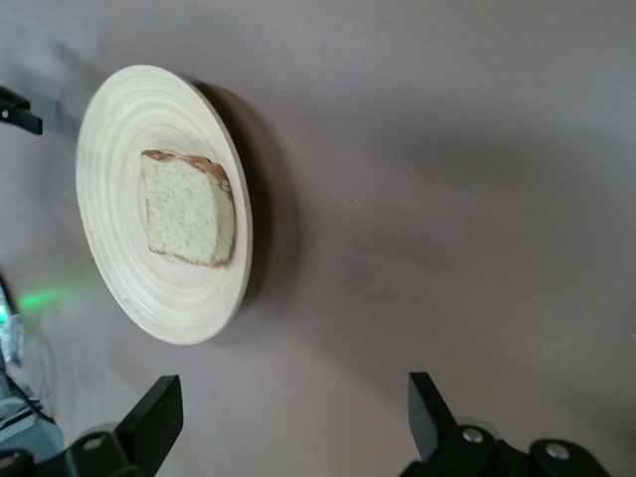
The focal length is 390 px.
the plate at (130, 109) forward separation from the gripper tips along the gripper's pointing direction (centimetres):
28
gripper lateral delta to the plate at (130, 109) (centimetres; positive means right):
-20
